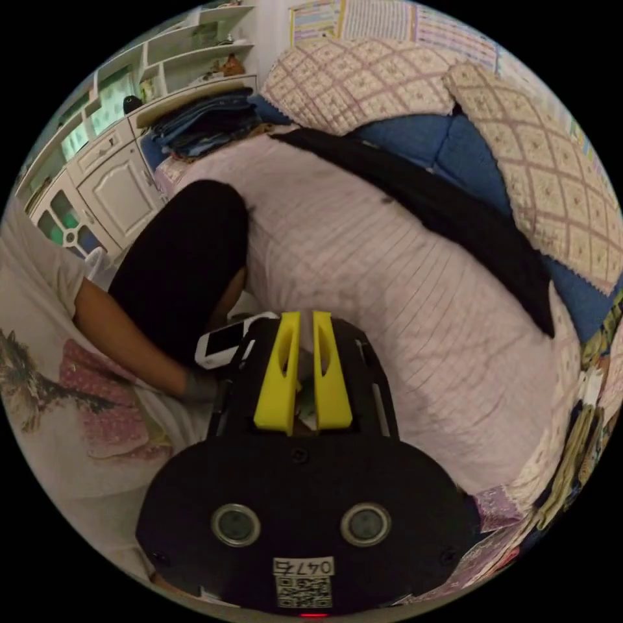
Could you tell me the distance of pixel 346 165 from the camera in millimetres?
583
